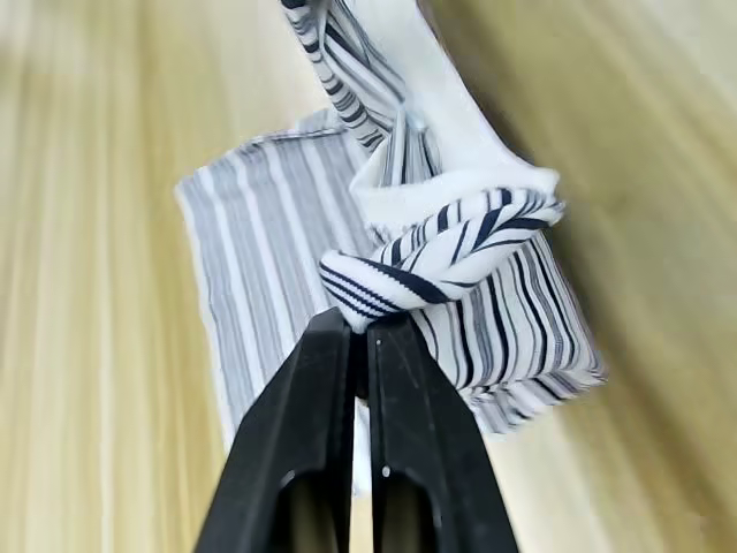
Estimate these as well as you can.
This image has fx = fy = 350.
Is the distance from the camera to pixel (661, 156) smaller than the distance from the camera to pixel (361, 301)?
No.

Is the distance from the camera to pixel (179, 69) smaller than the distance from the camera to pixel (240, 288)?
No.

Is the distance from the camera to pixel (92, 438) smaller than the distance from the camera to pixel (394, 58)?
No.

